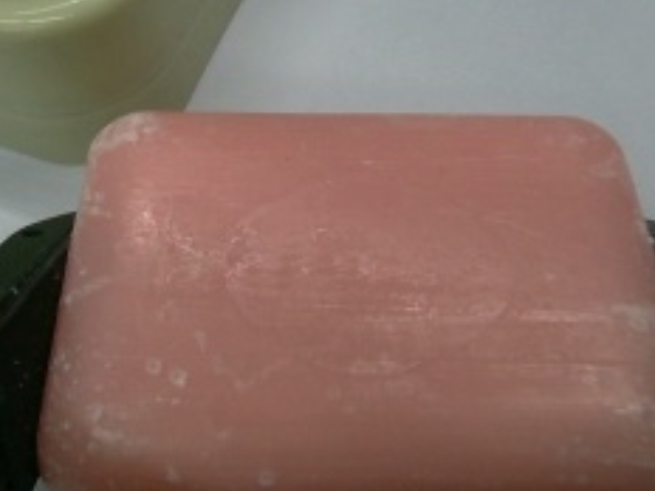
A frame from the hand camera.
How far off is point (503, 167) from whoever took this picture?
7.6 centimeters
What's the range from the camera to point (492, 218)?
7.2 centimeters
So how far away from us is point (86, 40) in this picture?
9.0 centimeters
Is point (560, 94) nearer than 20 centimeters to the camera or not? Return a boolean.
True
